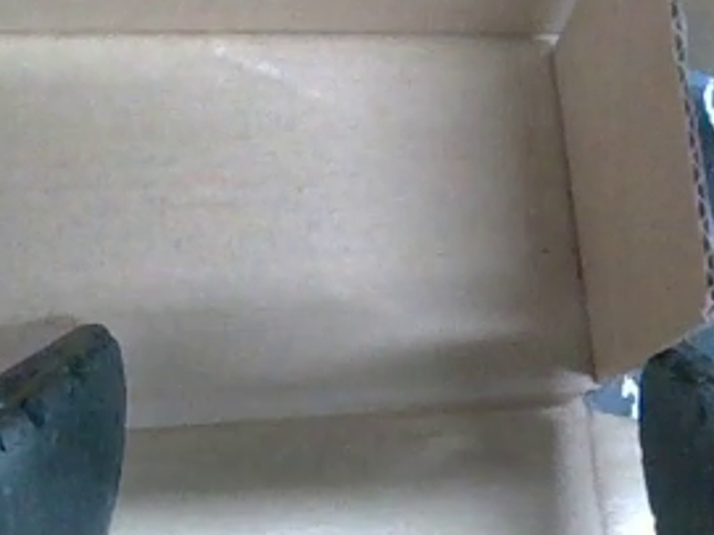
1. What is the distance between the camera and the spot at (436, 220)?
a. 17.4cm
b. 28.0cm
a.
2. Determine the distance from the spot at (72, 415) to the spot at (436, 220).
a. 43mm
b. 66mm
b.
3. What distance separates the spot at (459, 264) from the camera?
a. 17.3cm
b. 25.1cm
a.
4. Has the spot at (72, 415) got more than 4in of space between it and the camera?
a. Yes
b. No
a.
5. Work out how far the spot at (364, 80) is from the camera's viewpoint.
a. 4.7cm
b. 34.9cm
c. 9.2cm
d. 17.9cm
d.
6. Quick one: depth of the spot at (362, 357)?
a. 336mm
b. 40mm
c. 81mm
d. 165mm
d.
